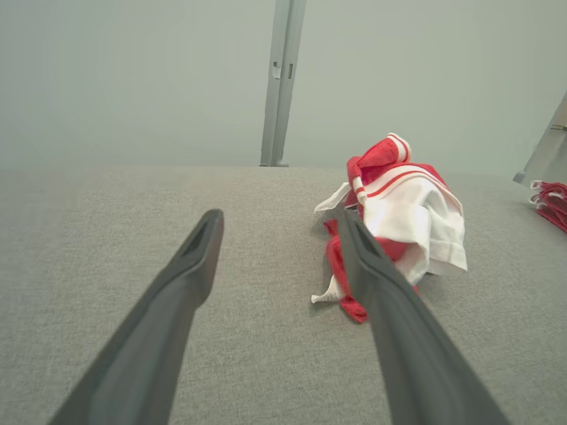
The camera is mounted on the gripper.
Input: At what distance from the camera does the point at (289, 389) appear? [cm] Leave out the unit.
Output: 19.2
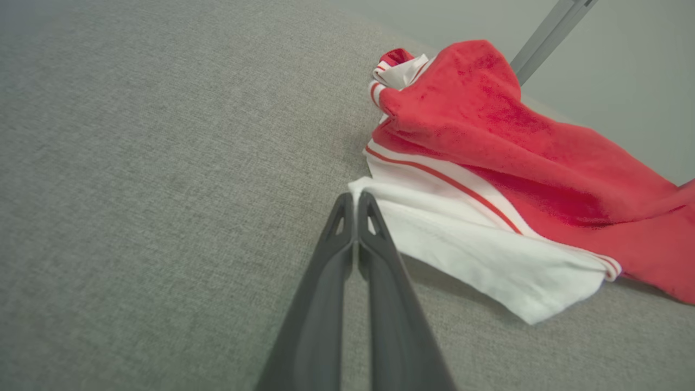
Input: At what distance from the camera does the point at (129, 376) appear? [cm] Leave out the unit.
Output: 8.7
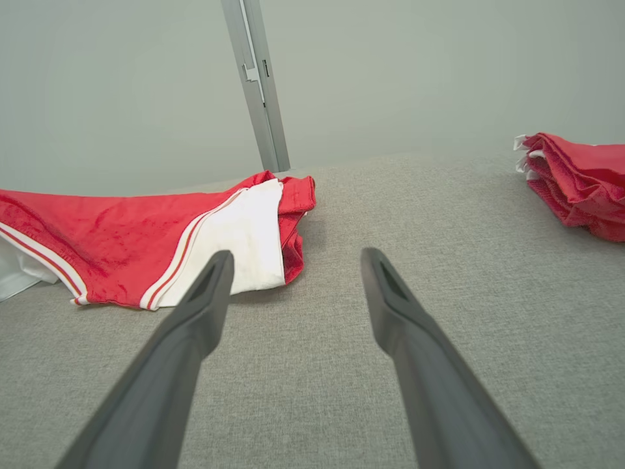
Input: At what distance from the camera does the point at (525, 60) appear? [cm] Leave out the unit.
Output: 72.1
